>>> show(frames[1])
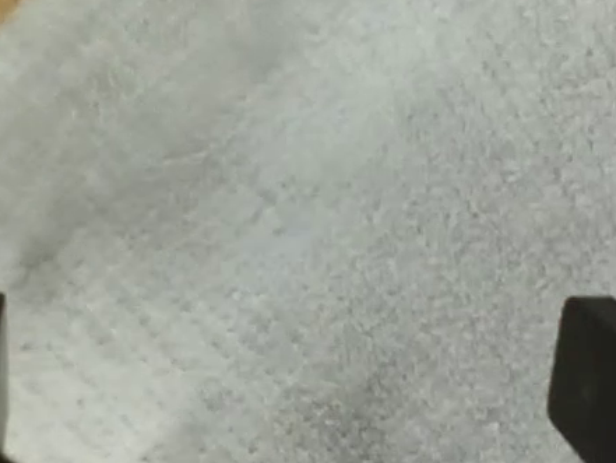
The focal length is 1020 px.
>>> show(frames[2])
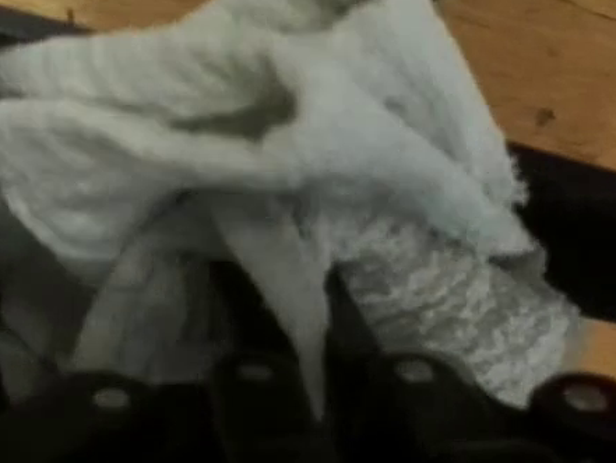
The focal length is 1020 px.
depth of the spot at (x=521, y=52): 30.4cm
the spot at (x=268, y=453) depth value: 10.6cm
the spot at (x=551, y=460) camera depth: 11.0cm
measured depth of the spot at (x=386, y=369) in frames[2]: 13.6cm
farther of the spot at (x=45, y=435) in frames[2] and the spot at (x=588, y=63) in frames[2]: the spot at (x=588, y=63) in frames[2]
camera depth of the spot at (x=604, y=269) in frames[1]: 24.5cm
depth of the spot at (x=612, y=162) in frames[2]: 31.4cm
